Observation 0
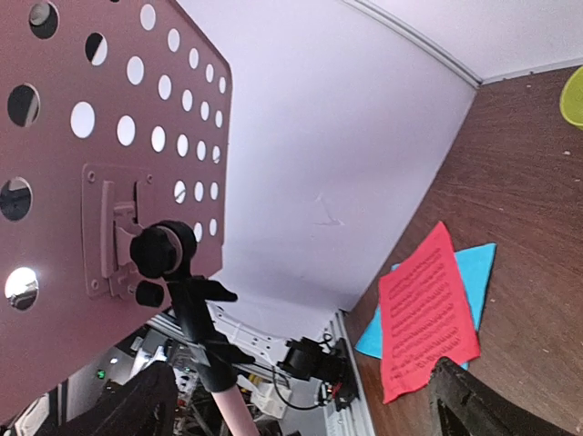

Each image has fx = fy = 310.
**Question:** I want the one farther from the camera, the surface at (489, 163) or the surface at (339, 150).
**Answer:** The surface at (339, 150) sits farther back.

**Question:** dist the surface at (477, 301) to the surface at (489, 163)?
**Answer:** It comes to 273 millimeters.

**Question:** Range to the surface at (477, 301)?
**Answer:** Depth: 379 millimeters.

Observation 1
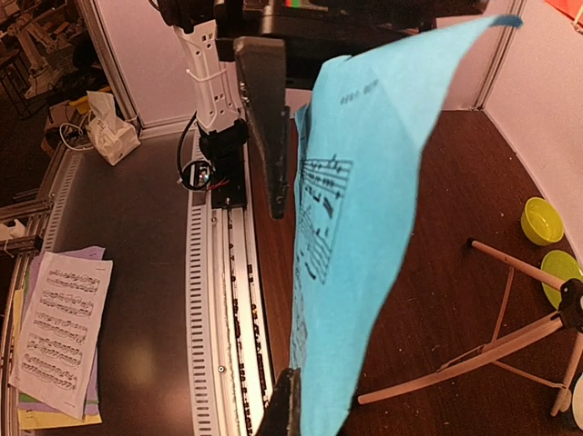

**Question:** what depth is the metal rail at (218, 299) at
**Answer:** Maybe 485 millimeters.

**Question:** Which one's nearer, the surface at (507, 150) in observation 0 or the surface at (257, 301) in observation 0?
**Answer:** The closer one is the surface at (507, 150) in observation 0.

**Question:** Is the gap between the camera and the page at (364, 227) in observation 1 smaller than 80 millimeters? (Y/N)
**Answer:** Y

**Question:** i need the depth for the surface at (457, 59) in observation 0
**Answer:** Around 648 millimeters.

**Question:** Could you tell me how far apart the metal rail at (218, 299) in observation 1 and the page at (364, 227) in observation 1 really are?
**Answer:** My estimate is 469 millimeters.

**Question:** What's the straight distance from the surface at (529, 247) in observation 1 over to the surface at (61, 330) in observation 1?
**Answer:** Approximately 951 millimeters.

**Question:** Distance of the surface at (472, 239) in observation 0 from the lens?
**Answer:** About 460 millimeters.

